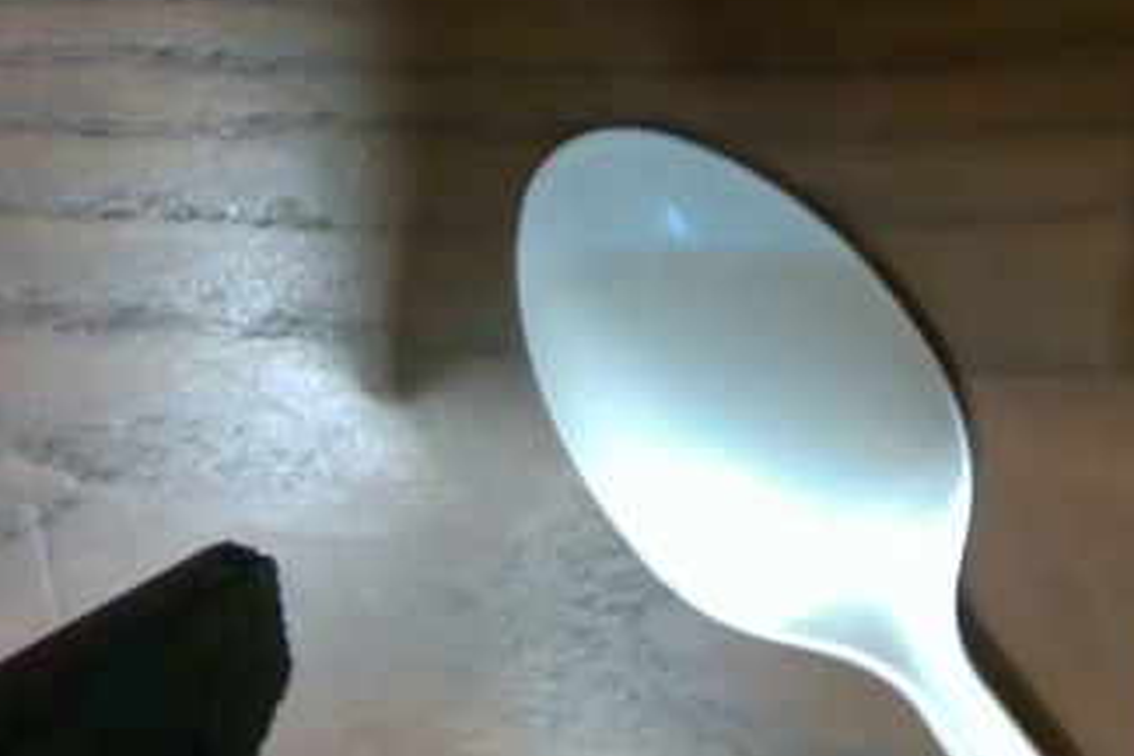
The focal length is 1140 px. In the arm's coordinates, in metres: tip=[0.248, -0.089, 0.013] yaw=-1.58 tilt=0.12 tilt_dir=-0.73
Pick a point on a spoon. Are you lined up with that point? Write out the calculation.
Spoon: pixel (750, 407)
Where the gripper would land: (694, 485)
Error right in the picture: about 0.006 m
Error up in the picture: about 0.009 m
Picture right, in the arm's axes = (cos(yaw), sin(yaw)) = (cos(-1.58), sin(-1.58)) = (-0.009, -1.000)
Picture up, in the arm's axes = (-sin(yaw), cos(yaw)) = (1.000, -0.009)
Move = error right * picture right + error up * picture up = 0.006 * (-0.009, -1.000) + 0.009 * (1.000, -0.009) = (0.009, -0.006) m
Target = tip + move = (0.248, -0.089) + (0.009, -0.006) = (0.257, -0.095) m
Distance to move = sqrt(0.009^2 + (-0.006)^2) = 0.011 m
Lined up (within 0.02 m)? 0.011 < 0.02, so yes
